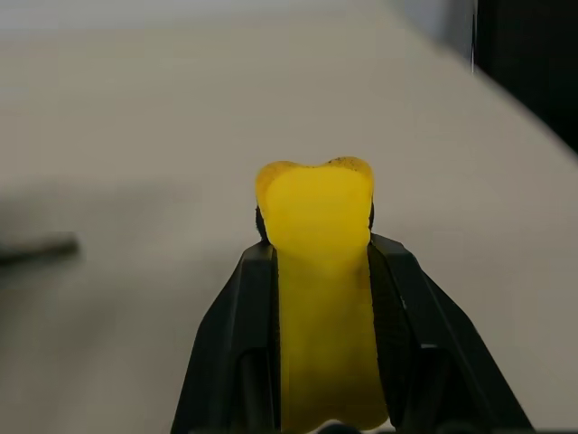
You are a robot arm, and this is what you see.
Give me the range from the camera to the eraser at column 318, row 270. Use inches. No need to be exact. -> 4 inches
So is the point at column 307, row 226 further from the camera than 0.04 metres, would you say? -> yes
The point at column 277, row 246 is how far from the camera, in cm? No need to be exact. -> 9 centimetres
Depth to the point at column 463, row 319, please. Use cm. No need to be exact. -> 7 centimetres
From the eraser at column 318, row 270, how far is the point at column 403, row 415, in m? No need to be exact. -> 0.04 metres
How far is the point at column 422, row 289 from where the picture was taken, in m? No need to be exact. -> 0.07 metres
